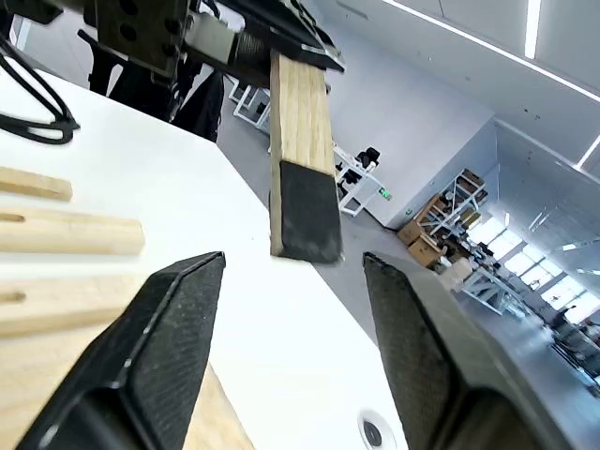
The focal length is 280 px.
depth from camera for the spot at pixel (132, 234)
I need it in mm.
287

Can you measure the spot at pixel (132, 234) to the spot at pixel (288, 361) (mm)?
211

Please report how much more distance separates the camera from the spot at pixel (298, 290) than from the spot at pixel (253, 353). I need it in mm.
143

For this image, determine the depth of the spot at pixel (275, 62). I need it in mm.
152

